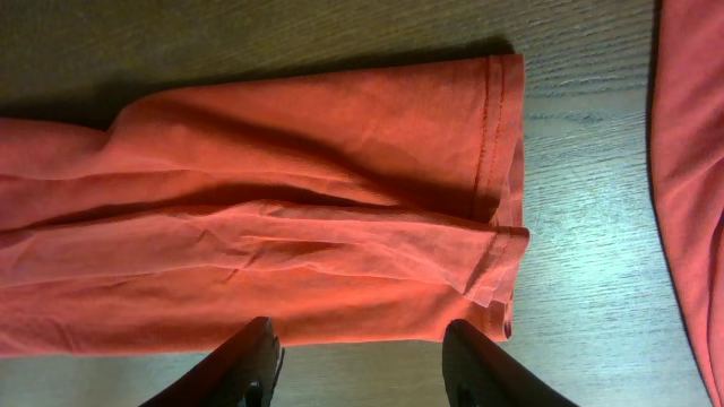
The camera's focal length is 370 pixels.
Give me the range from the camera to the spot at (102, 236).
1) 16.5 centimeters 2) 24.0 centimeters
2
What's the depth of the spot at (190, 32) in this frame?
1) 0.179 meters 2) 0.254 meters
1
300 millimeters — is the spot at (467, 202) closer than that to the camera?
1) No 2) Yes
2
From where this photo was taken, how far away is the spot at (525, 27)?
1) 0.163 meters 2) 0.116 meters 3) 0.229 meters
1
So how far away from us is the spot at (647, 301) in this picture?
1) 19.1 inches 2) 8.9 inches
2
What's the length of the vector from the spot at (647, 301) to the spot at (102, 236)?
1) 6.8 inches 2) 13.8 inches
2
